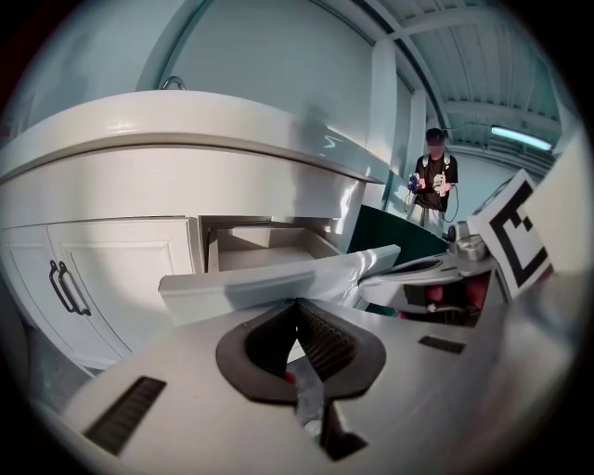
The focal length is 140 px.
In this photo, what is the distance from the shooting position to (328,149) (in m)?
0.183

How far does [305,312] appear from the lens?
0.300 feet

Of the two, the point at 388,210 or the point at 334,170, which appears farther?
the point at 388,210

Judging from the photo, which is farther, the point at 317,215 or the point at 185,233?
the point at 317,215

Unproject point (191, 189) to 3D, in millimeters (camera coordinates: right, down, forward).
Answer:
(-133, -59, 149)

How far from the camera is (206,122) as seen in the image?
0.105m

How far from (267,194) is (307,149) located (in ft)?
0.280

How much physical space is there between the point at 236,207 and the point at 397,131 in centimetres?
205.8

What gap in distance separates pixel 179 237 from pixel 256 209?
11.8 centimetres

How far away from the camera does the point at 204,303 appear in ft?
0.275

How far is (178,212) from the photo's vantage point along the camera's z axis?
5.93 inches

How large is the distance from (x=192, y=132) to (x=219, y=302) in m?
0.162

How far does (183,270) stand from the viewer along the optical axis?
173 millimetres

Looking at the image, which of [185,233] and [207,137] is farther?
[185,233]

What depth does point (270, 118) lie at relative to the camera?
132mm

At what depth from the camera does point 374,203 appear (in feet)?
3.804

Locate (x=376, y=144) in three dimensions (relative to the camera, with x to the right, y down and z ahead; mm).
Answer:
(692, -791, 982)

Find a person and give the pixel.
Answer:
[433,184]
